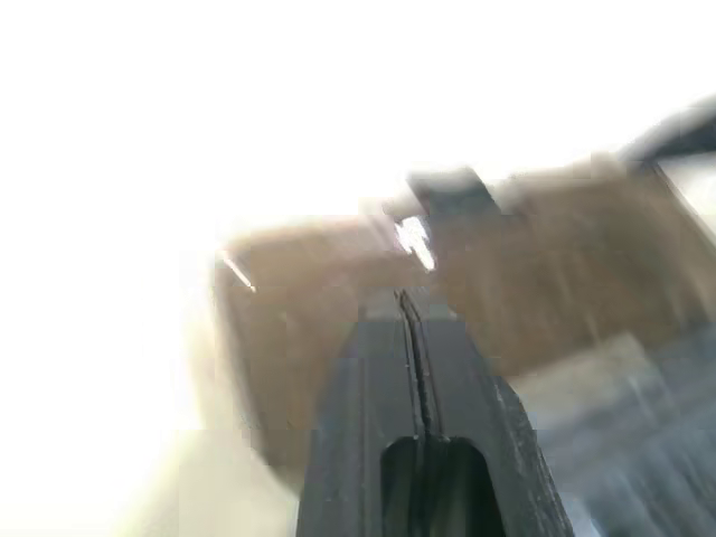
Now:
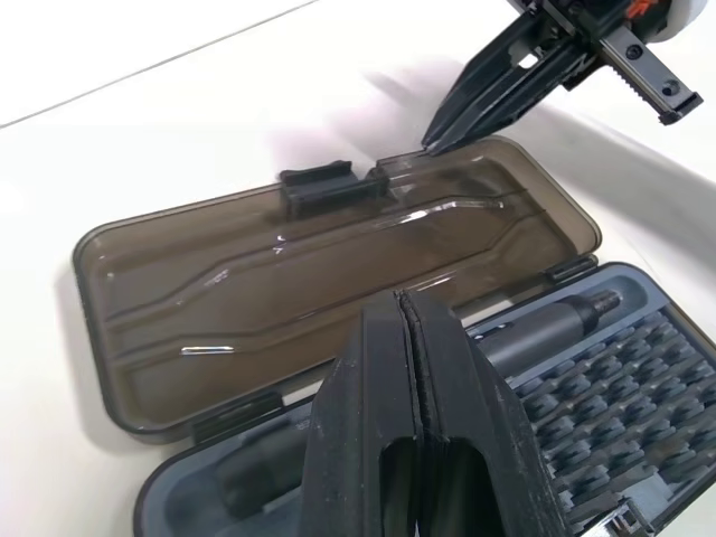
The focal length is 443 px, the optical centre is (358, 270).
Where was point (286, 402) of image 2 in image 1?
hidden
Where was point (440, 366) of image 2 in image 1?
on the gripper
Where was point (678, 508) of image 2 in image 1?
out of view
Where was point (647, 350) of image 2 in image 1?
out of view
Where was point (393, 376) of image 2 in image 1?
on the gripper
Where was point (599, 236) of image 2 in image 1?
out of view
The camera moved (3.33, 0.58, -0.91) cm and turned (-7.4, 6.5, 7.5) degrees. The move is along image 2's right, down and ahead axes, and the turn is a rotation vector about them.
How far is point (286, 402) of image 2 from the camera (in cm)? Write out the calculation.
In image 1: hidden, so can't triangulate
Depth ≈ 14.9 cm
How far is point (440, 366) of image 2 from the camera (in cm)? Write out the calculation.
In image 1: it moves with the camera, so can't triangulate
Depth ≈ 6.7 cm
